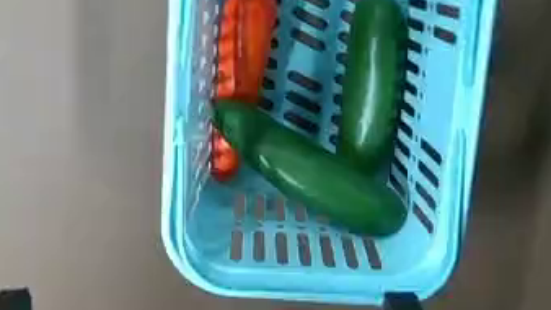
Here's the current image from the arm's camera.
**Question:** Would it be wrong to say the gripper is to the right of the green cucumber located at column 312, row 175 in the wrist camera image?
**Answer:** Yes.

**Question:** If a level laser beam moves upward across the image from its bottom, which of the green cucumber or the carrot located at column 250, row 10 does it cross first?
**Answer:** The green cucumber.

